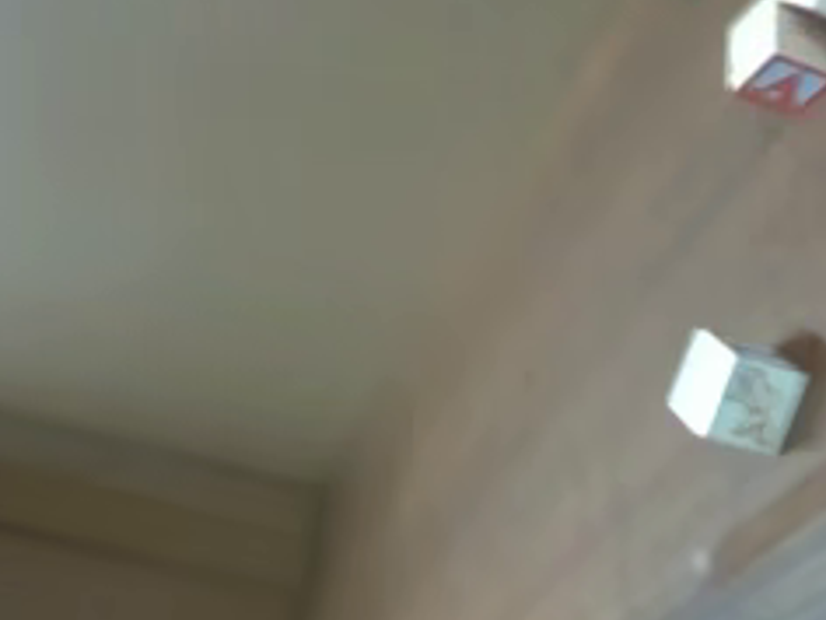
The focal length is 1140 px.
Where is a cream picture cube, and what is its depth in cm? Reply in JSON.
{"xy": [740, 390], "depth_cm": 37.3}
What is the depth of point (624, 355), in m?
0.53
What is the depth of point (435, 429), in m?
0.81
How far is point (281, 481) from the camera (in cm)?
114.3
